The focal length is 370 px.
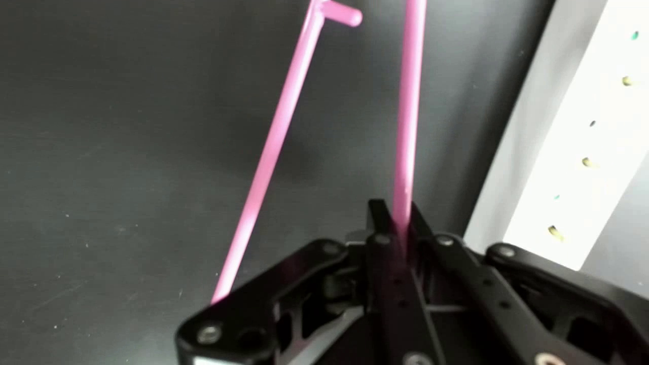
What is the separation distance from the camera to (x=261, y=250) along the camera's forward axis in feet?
0.781

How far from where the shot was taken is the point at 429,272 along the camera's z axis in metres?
0.127

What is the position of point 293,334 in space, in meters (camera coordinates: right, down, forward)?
(-0.009, 0.042, 0.104)

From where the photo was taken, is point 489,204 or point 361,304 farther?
point 489,204

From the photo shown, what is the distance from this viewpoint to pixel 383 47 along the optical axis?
192mm

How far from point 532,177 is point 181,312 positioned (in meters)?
0.233

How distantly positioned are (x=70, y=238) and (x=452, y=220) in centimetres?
23.7

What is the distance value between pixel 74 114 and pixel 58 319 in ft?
0.482

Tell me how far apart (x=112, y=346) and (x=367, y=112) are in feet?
0.789

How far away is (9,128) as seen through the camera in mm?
200

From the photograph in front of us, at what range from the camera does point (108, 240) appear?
23.0cm

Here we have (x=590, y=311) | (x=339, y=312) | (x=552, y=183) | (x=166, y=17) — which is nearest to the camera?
(x=590, y=311)

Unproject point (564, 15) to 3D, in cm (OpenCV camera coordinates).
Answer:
(11.6, -8.2, 18.2)

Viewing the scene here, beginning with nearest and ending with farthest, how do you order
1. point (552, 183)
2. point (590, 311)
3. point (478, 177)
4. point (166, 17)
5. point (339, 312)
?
point (590, 311) → point (339, 312) → point (166, 17) → point (552, 183) → point (478, 177)

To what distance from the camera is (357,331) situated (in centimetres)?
8.9

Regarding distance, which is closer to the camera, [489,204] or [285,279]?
[285,279]

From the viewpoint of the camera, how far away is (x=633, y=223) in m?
0.244

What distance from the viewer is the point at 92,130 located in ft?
0.663

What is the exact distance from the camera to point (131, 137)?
0.205 m

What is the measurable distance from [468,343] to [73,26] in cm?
21.6

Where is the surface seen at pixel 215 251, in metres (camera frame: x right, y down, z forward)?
(-0.071, 0.043, 0.237)

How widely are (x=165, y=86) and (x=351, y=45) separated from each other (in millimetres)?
100

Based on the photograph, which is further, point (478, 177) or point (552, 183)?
point (478, 177)
